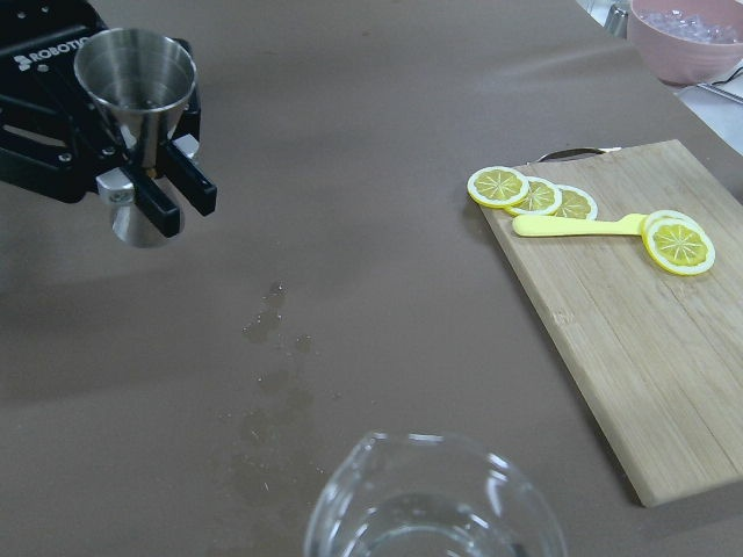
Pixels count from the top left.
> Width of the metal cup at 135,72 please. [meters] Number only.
0.046
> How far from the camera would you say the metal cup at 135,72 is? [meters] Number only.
0.238
